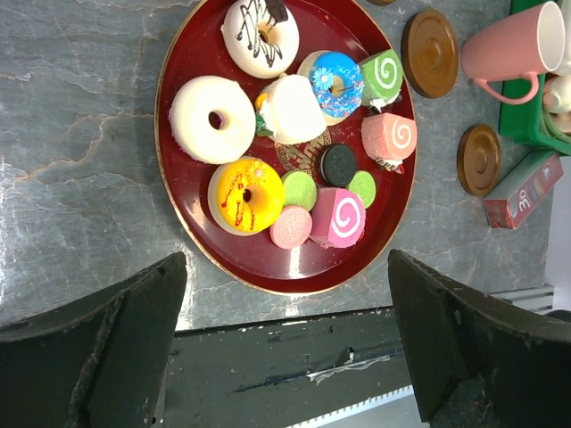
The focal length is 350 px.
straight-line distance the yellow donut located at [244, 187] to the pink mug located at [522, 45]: 39.9 cm.
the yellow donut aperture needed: 6.5 cm.
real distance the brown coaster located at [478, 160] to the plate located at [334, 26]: 32.0 cm.
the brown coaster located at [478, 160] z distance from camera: 53.6 cm.
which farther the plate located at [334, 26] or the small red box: The small red box.
